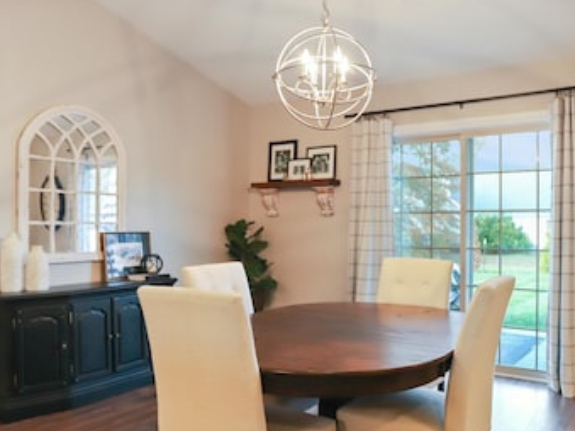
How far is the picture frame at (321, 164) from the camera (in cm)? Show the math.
Opposite edges: (321, 145), (321, 179)
True size ≈ 32.7 cm
Apparent size = 179 - 145 = 34 px
Focal length ≈ 550 px
Depth = focal length × true size / apparent size = 550 × 32.7 / 34 = 529.0 cm
